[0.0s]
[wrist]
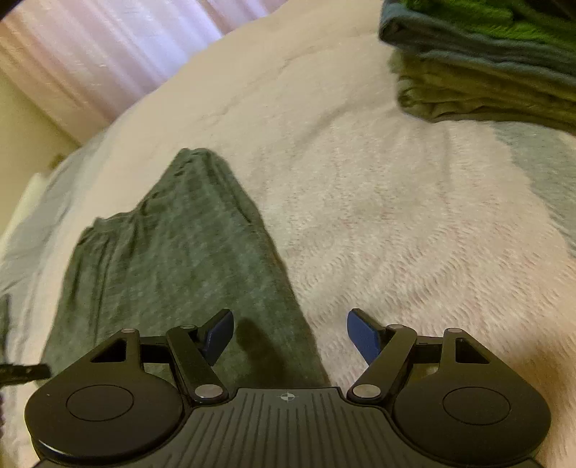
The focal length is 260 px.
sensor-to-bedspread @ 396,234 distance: 0.135 meters
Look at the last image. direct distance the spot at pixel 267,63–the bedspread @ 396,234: 0.362 meters
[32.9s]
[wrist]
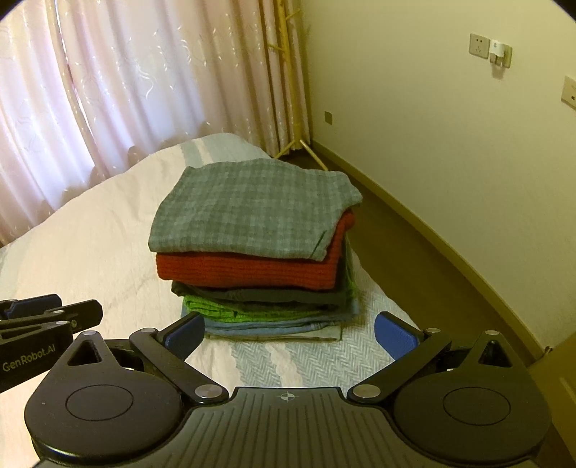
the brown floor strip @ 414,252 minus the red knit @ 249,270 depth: 0.909 meters
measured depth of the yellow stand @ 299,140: 1.492 meters
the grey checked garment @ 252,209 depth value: 0.361 meters
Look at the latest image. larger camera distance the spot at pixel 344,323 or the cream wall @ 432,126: the cream wall @ 432,126
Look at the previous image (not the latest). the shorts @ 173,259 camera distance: 0.214 meters
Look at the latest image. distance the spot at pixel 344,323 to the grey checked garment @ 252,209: 0.265 meters
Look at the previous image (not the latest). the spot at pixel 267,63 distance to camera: 0.346 meters
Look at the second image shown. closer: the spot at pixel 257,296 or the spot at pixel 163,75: the spot at pixel 257,296
